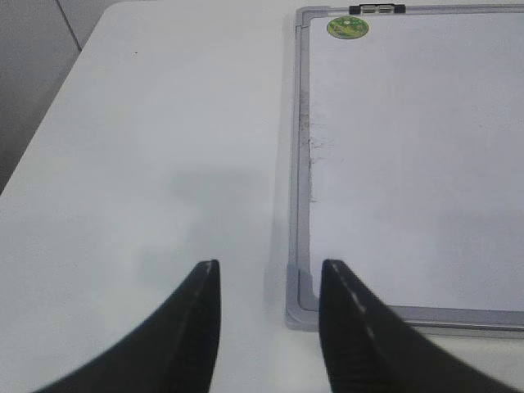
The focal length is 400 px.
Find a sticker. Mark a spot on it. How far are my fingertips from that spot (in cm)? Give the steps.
Where the fingertips would meet: at (271, 301), depth ≈ 12.0 cm
Sticker: at (346, 28), depth ≈ 50.6 cm
Forward = object depth - fingertip depth = 50.6 - 12.0 = 38.6 cm
Right of the fingertips ≈ 10.3 cm
Down from the fingertips ≈ -22.9 cm
Straight-line distance = √(forward² + right² + down²) = √(38.6² + 10.3² + (-22.9)²) = 46.0 cm
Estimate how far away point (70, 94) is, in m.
0.47
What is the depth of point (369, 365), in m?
0.07
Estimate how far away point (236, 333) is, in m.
0.29
